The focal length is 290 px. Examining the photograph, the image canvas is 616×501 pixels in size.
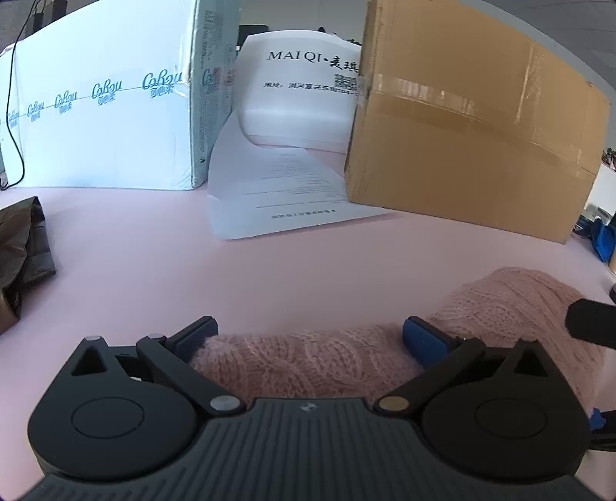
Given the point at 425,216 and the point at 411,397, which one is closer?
the point at 411,397

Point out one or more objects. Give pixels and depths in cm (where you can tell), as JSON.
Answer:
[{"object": "pink tabletop", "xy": [270, 270], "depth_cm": 23.2}, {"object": "brown carton", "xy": [474, 127], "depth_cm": 27.5}, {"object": "white box", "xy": [104, 116], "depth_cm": 26.7}, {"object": "rolled pink knit sweater", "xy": [308, 362]}]

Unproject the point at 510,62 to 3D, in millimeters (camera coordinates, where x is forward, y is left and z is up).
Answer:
(221, -237, 219)

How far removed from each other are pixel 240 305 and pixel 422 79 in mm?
283

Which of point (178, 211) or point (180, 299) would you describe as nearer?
point (180, 299)

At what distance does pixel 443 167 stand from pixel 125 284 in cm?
35.1

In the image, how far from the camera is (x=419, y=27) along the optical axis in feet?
0.72

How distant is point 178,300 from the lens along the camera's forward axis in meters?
0.19

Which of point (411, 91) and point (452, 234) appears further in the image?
point (452, 234)

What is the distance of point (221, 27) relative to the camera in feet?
0.88

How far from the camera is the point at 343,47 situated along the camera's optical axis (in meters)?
0.50

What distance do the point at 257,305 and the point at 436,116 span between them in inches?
10.55

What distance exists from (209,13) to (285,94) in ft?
0.78

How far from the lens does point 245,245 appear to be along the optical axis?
255 mm

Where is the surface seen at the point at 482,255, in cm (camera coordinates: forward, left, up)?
(29.1, -20.2, -0.8)

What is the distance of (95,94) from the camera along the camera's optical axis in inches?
9.79

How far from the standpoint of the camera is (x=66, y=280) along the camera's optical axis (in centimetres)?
18.0

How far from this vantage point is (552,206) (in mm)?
319
